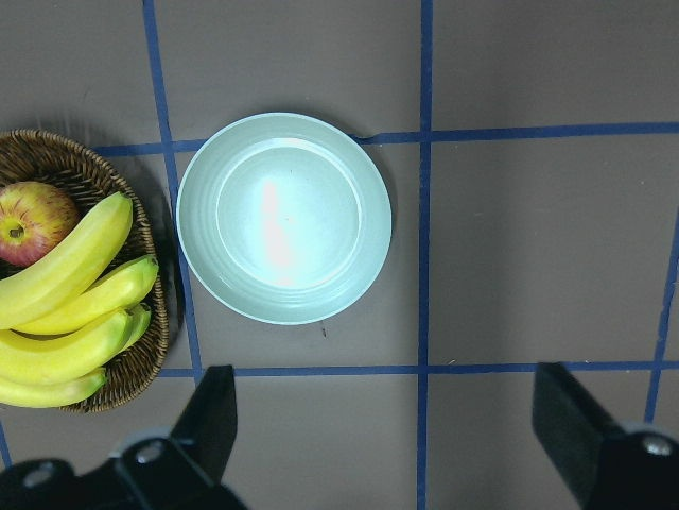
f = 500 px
**The surface at x=197, y=147 and the surface at x=535, y=446: distance in inches? No need to be exact. Answer in a sentence.**
The Euclidean distance from the surface at x=197, y=147 to the surface at x=535, y=446 measures 18 inches.

**Does the surface at x=403, y=75 fall at a range of less than 10 inches from the camera?**
no

**Depth to the surface at x=314, y=487, please. [inches] No need to be exact. Answer in a sentence.**
Looking through the camera, the surface at x=314, y=487 is about 22 inches away.

**Find the distance between the surface at x=314, y=487 and the surface at x=403, y=75. [inches] No need to be exact. Answer in a sentence.**
The straight-line distance between the surface at x=314, y=487 and the surface at x=403, y=75 is 18 inches.

**What's the camera depth reading for the surface at x=575, y=132 in inches? No need to be exact. Answer in a sentence.**
From where the picture was taken, the surface at x=575, y=132 is about 17 inches away.

